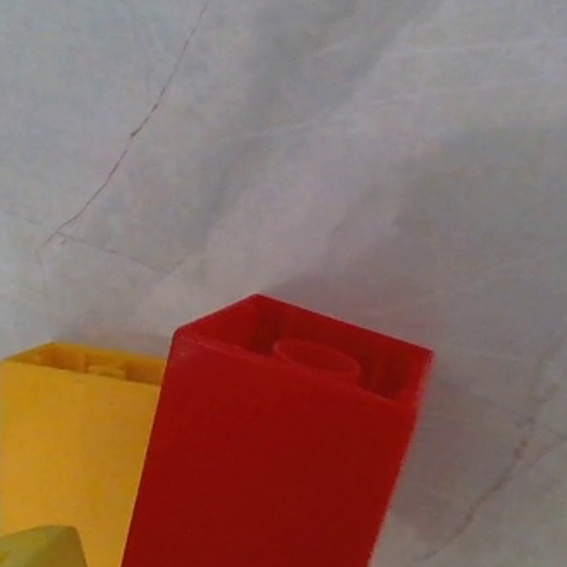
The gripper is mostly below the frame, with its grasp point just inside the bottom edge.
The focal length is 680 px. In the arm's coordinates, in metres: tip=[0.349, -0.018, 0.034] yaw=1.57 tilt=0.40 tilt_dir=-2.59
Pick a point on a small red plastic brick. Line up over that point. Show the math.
Small red plastic brick: pixel (277, 492)
Where the gripper would land: (332, 559)
Error right in the image ≈ -0.005 m
Error up in the image ≈ 0.013 m
Image right, in the arm's axes = (cos(yaw), sin(yaw)) = (cos(1.57), sin(1.57)) = (0.001, 1.000)
Image up, in the arm's axes = (-sin(yaw), cos(yaw)) = (-1.000, 0.001)
Move = error right × image right + error up × image up = -0.005 × (0.001, 1.000) + 0.013 × (-1.000, 0.001) = (-0.013, -0.005) m
New position = tip + move = (0.349, -0.018) + (-0.013, -0.005) = (0.336, -0.023) m
Distance to move = √((-0.013)² + (-0.005)²) = 0.014 m
Lined up before the move (within 0.02 m)? 0.014 < 0.02, so yes
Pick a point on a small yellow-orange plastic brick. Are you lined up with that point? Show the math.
Small yellow-orange plastic brick: pixel (64, 432)
Where the gripper would land: (332, 559)
Error right in the image ≈ -0.046 m
Error up in the image ≈ 0.013 m
Image right, in the arm's axes = (cos(yaw), sin(yaw)) = (cos(1.57), sin(1.57)) = (0.001, 1.000)
Image up, in the arm's axes = (-sin(yaw), cos(yaw)) = (-1.000, 0.001)
Move = error right × image right + error up × image up = -0.046 × (0.001, 1.000) + 0.013 × (-1.000, 0.001) = (-0.013, -0.046) m
New position = tip + move = (0.349, -0.018) + (-0.013, -0.046) = (0.336, -0.064) m
Distance to move = √((-0.013)² + (-0.046)²) = 0.048 m
Lined up (within 0.02 m)? 0.048 ≥ 0.02, so no
